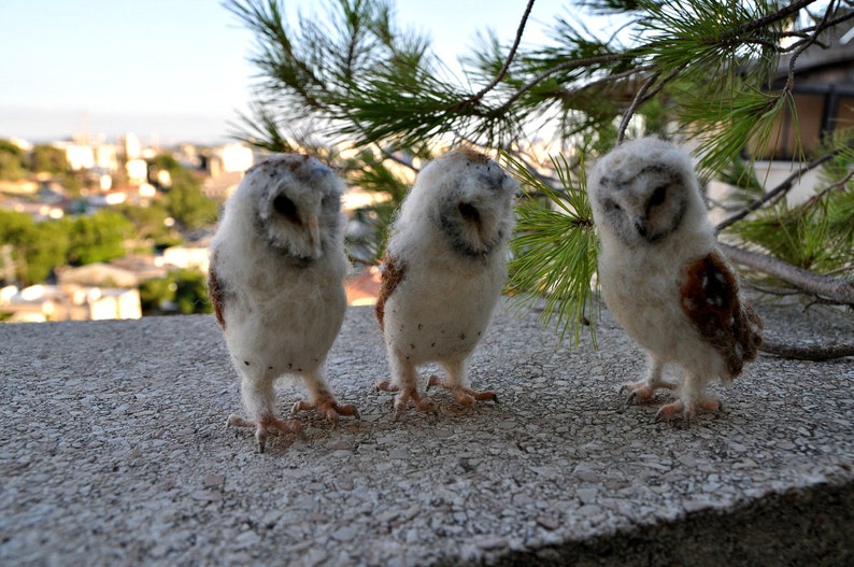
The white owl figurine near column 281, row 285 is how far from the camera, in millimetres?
374
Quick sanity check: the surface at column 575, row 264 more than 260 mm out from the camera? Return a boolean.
true
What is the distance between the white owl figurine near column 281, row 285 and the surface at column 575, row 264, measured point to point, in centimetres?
14.9
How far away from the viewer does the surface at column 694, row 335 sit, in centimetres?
39.0
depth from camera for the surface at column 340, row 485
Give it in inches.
14.0
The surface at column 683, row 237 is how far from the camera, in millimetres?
381
